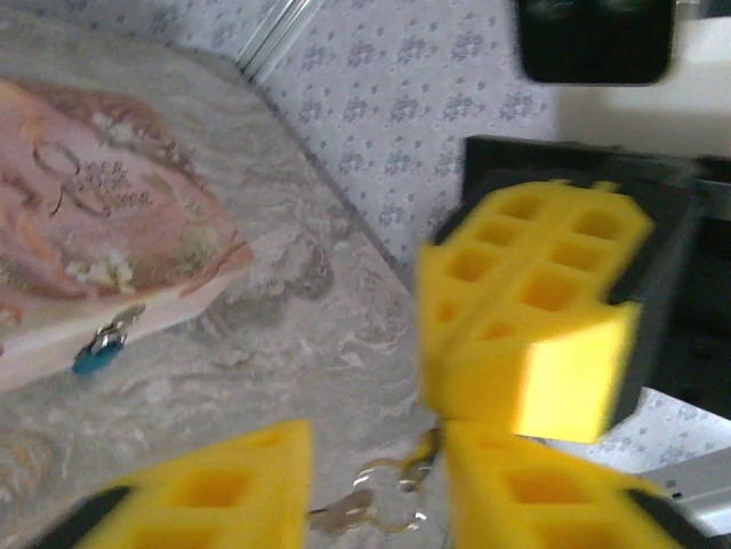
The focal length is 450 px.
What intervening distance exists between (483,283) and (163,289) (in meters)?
0.247

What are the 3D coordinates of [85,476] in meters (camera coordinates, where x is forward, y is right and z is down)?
(0.271, -0.175, 0.123)

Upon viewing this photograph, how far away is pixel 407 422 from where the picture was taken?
1.739 feet

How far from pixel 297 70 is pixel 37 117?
0.560m

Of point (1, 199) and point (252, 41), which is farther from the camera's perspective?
point (252, 41)

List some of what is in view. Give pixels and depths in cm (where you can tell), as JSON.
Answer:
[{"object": "pink floral box", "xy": [103, 219], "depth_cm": 28.5}, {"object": "key", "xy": [343, 517]}, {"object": "padlock", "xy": [94, 357], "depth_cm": 28.2}]

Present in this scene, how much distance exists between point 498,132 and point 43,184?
0.589 m

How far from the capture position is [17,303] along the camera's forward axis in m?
0.219

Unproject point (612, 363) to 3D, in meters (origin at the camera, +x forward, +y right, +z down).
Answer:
(0.084, 0.046, 0.017)

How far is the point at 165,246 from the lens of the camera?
0.308 m

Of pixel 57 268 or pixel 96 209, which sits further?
pixel 96 209

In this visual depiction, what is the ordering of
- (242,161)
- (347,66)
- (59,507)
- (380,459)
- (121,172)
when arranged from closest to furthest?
(59,507), (121,172), (380,459), (242,161), (347,66)

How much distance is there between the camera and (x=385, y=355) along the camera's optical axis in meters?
0.578

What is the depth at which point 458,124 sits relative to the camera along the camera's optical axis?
69.8cm

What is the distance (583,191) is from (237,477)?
0.099 m

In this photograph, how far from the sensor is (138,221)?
0.998ft

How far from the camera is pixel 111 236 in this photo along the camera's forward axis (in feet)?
0.925

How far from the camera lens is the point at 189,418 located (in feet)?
1.119
